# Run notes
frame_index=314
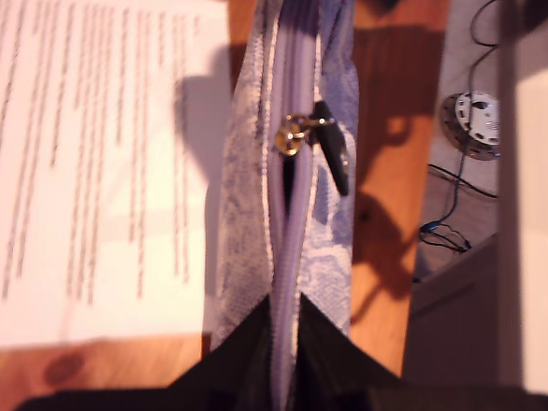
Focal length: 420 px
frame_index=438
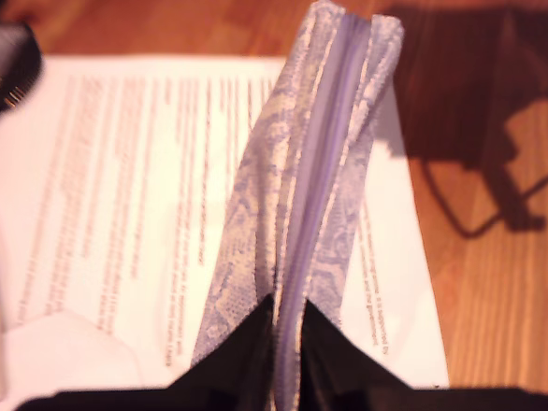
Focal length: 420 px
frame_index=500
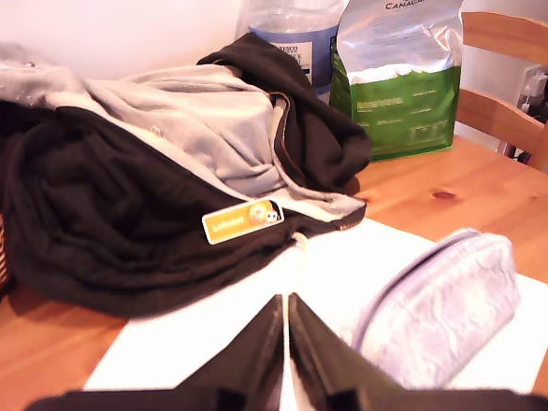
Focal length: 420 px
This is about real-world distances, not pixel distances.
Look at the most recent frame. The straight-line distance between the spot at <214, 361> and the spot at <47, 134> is 46.2 centimeters.
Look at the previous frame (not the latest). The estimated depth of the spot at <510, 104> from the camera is 27.2 centimeters.
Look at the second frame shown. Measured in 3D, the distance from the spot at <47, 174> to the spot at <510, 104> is 28.1 centimeters.
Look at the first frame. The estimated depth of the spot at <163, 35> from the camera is 25.6 centimeters.
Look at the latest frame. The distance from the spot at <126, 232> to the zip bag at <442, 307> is 33.4 centimeters.
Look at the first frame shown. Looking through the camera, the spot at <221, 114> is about 24.4 centimeters away.
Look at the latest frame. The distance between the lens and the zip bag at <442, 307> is 33.0 centimeters.
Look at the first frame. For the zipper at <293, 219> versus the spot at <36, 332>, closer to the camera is the zipper at <293, 219>.
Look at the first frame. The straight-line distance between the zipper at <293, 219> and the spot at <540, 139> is 24.9 centimeters.
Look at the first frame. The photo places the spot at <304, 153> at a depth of 11.3 centimeters.
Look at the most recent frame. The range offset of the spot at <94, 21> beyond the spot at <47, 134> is 15.1 centimeters.
